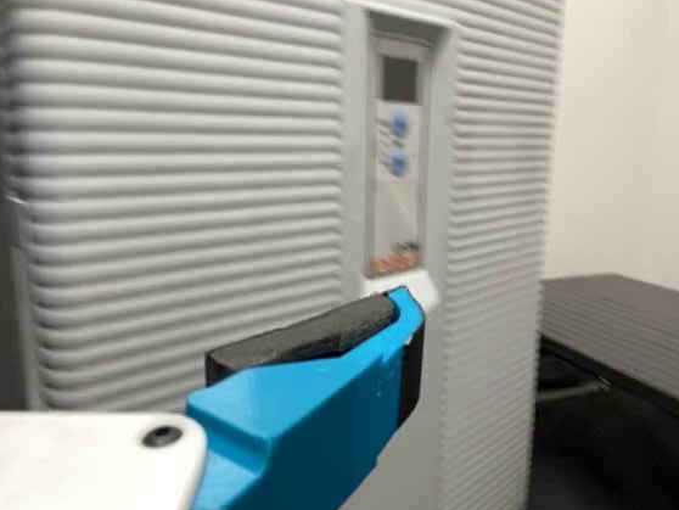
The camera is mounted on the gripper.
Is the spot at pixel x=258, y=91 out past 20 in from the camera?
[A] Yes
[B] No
B
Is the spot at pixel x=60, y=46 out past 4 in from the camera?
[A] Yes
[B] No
A
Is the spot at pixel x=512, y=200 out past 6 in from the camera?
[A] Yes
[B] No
A
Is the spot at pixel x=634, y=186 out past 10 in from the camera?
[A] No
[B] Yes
B
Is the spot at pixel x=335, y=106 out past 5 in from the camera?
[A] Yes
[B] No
A
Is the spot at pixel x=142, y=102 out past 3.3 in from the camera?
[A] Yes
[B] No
A
